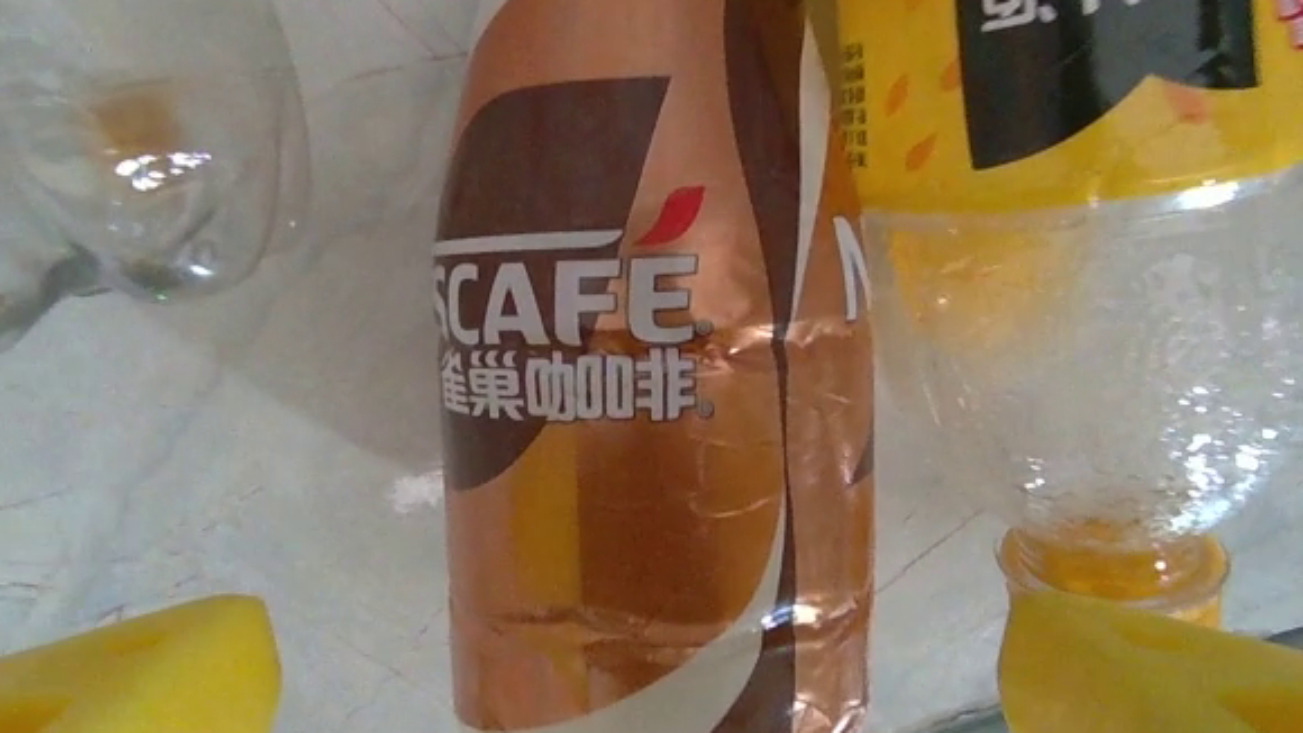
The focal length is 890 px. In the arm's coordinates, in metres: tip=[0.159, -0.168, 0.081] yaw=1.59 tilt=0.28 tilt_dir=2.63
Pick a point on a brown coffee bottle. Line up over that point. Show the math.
Brown coffee bottle: pixel (643, 439)
Going straight down, the gripper lands at: (630, 615)
Error right in the picture ~ 0.001 m
Error up in the picture ~ 0.019 m
Picture right, in the arm's axes = (cos(yaw), sin(yaw)) = (cos(1.59), sin(1.59)) = (-0.019, 1.000)
Picture up, in the arm's axes = (-sin(yaw), cos(yaw)) = (-1.000, -0.019)
Move = error right * picture right + error up * picture up = 0.001 * (-0.019, 1.000) + 0.019 * (-1.000, -0.019) = (-0.019, 0.001) m
Goal = tip + move = (0.159, -0.168) + (-0.019, 0.001) = (0.140, -0.167) m
Length of the move = sqrt((-0.019)**2 + 0.001**2) = 0.019 m
Already lined up (within 0.02 m)? 0.019 < 0.02, so yes
